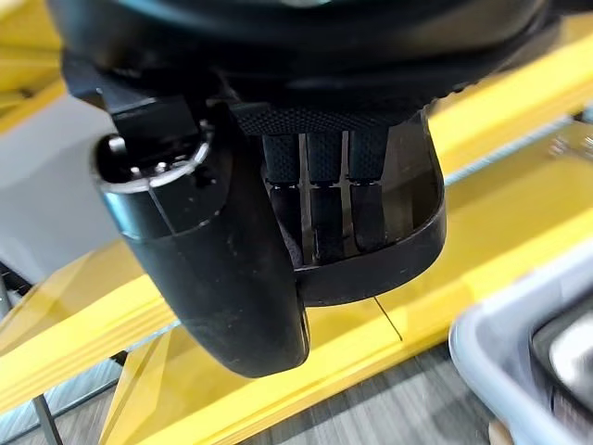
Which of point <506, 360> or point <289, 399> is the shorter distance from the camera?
point <506, 360>
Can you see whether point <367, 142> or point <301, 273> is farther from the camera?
point <367, 142>
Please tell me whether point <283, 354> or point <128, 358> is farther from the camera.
point <128, 358>
